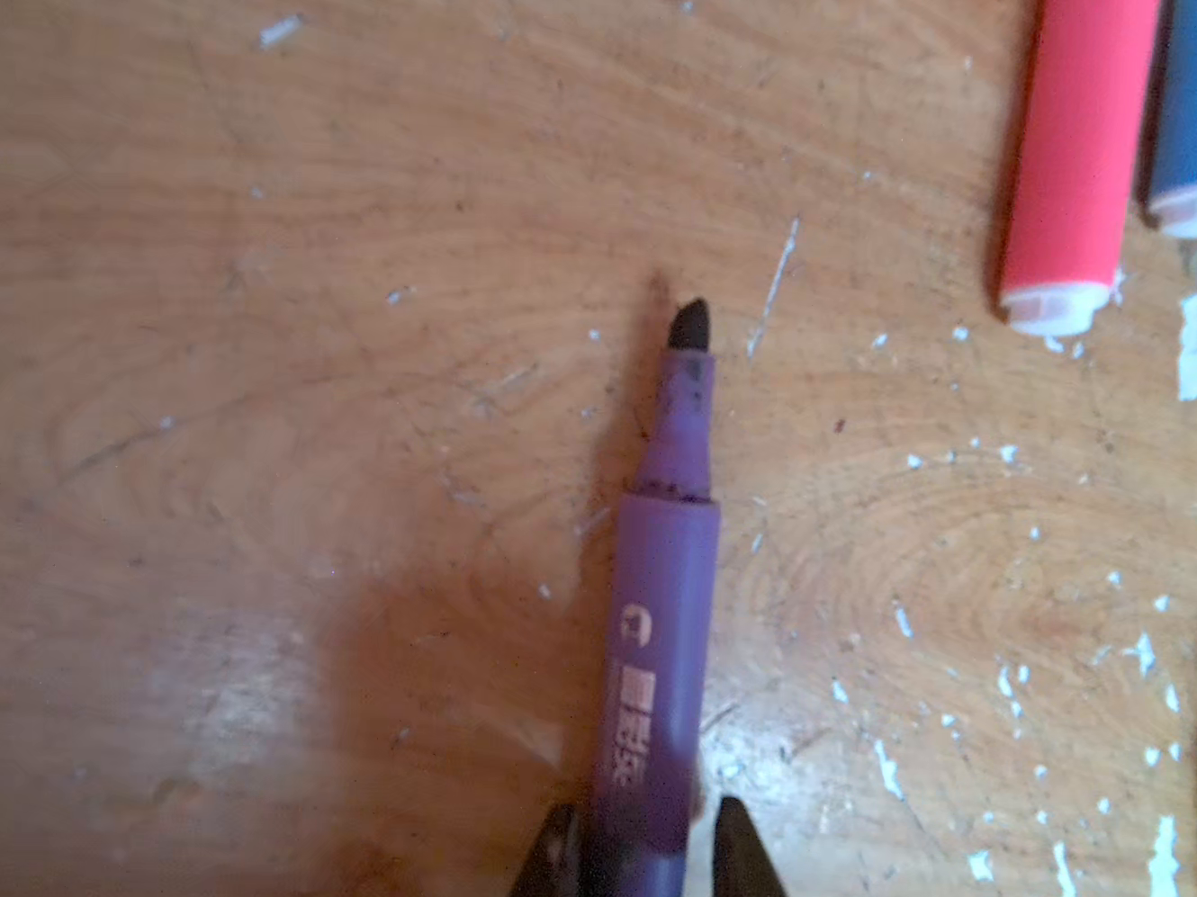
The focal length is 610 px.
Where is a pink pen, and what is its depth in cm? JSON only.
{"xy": [1090, 121], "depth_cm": 9.6}
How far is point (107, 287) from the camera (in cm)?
7.5
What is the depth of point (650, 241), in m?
0.09
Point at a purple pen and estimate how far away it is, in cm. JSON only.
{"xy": [670, 518], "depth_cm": 8.3}
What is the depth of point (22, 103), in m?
0.07
